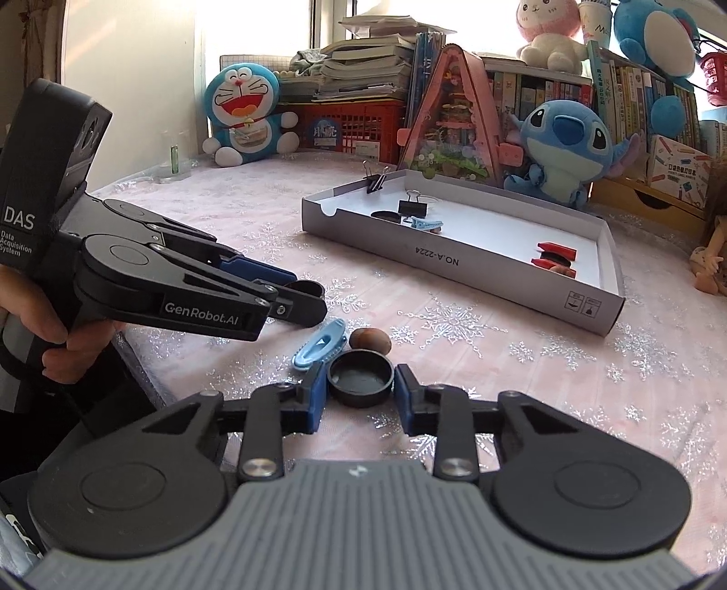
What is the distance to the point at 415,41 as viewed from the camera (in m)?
0.54

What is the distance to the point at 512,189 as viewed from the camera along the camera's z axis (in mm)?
449

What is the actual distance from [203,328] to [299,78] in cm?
73.7

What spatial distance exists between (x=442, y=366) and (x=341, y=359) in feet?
0.22

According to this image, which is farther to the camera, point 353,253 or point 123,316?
point 353,253

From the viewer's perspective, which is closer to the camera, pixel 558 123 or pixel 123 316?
pixel 123 316

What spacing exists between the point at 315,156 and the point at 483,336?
24.28 inches

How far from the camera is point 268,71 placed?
24.95 inches

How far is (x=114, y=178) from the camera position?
536mm

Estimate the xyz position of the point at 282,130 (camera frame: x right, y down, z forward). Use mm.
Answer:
(-181, -374, 726)

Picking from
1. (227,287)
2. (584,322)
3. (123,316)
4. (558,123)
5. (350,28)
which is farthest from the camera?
(350,28)

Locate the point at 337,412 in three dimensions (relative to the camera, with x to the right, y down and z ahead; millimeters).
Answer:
(-10, 58, 151)

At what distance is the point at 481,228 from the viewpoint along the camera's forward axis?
37.0 centimetres

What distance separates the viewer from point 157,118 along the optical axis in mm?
563

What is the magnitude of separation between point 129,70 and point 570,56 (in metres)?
0.87

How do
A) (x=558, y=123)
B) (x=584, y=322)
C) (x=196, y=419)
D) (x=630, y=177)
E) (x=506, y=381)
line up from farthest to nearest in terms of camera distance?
(x=630, y=177)
(x=558, y=123)
(x=584, y=322)
(x=506, y=381)
(x=196, y=419)

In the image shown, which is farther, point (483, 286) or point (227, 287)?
point (483, 286)

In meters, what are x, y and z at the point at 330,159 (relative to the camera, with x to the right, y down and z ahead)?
(-0.062, -0.276, 0.689)

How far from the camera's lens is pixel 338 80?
632mm

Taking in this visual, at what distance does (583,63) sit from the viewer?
0.43 meters

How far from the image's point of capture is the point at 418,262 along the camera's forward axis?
0.28m

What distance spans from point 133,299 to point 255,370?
0.284 ft

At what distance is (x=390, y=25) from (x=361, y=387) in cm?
72.7
